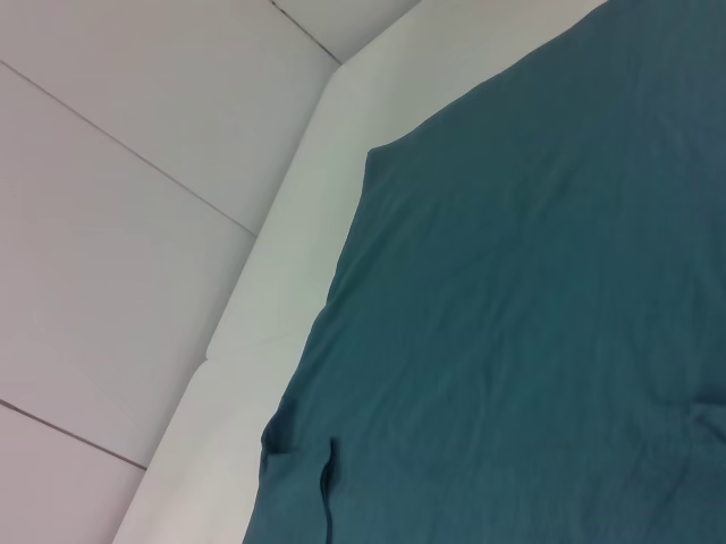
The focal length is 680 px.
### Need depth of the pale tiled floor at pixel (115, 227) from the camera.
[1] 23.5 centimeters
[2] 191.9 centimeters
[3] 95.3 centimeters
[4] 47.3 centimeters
[3] 95.3 centimeters

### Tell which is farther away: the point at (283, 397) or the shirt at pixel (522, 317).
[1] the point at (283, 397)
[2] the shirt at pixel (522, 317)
[1] the point at (283, 397)

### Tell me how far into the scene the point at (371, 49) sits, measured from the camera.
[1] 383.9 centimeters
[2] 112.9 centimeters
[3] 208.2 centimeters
[2] 112.9 centimeters

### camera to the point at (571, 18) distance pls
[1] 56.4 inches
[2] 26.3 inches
[2] 26.3 inches

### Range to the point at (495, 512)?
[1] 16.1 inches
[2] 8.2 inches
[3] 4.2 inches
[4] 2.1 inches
[1] 16.1 inches

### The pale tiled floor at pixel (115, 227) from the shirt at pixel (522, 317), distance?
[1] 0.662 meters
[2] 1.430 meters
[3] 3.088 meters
[1] 0.662 meters

